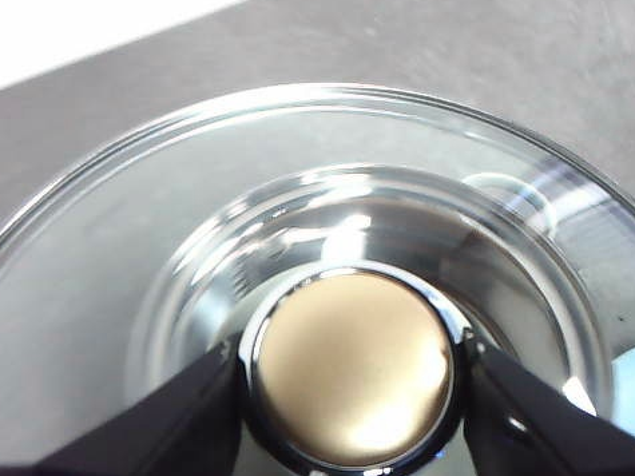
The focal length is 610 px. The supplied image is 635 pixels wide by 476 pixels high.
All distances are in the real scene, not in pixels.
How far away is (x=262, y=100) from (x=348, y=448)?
0.393 feet

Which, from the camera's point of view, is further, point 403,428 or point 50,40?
point 50,40

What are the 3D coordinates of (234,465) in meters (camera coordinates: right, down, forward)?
(-0.016, 0.043, 0.118)

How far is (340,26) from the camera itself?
67.0 centimetres

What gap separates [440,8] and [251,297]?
617 millimetres

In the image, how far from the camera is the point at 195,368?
0.367 ft

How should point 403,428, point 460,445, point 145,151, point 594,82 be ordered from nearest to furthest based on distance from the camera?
point 403,428, point 460,445, point 145,151, point 594,82

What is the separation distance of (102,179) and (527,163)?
126mm

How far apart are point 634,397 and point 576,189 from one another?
0.311m

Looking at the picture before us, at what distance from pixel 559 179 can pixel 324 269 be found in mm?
97

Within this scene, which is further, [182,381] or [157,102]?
[157,102]

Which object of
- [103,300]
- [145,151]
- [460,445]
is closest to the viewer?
[460,445]

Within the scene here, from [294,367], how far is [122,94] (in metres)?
0.561

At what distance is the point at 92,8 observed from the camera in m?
0.626

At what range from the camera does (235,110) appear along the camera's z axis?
0.633 ft

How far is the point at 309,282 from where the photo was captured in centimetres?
11.7

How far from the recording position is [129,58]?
25.26 inches

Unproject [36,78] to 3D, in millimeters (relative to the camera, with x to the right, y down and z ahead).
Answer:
(-286, -164, 638)

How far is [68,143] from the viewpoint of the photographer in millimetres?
581

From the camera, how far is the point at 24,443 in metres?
0.437

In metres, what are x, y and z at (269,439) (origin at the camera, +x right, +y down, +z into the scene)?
(-0.008, 0.035, 0.107)

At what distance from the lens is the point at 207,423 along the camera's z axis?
0.332 ft

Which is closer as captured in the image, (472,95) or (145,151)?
(145,151)
